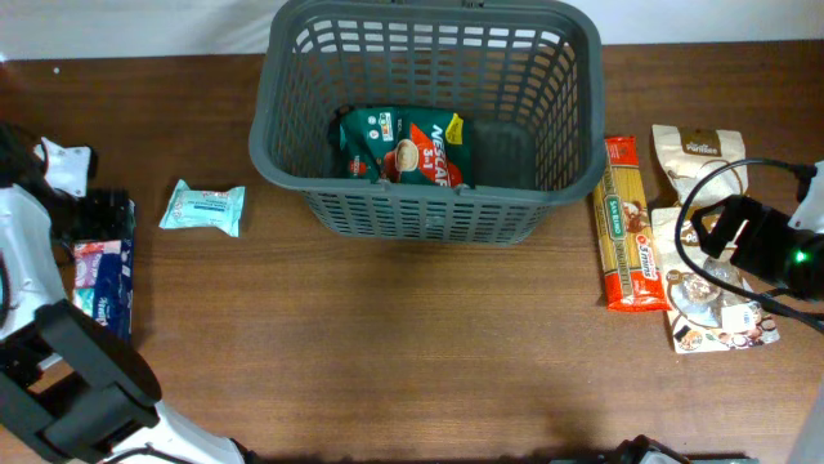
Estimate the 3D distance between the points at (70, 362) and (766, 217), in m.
0.63
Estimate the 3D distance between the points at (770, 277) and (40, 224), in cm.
71.1
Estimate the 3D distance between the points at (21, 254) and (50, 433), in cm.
15.2
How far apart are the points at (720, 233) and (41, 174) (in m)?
0.71
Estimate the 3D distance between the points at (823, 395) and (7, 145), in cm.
81.1
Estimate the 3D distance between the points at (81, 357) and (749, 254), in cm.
60.2
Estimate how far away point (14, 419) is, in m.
0.45
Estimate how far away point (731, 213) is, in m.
0.58
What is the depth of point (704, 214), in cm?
64.2
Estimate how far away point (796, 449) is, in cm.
42.9
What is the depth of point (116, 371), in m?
0.47
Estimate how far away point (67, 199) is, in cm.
69.6
